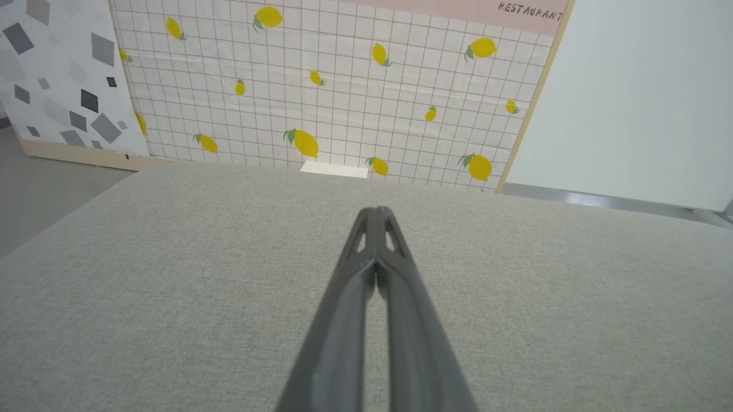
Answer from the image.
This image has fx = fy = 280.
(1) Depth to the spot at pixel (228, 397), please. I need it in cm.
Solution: 16.5 cm
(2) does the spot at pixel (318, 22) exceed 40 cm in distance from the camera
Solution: yes
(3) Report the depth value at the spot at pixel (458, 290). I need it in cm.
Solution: 25.1 cm
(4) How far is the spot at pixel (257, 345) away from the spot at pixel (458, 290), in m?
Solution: 0.171 m
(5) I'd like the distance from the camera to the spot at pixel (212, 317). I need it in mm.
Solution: 208 mm
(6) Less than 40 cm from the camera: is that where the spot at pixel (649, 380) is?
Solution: yes
